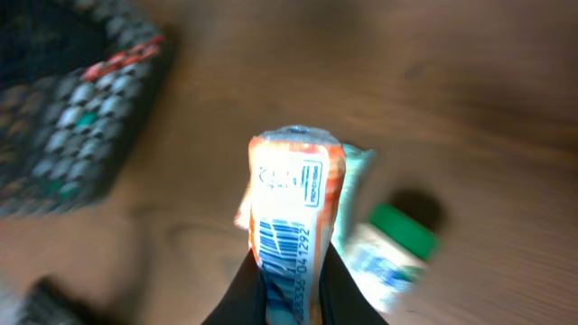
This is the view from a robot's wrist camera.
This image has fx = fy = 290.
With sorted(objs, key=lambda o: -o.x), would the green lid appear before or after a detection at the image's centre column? Before
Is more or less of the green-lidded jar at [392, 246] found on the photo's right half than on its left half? More
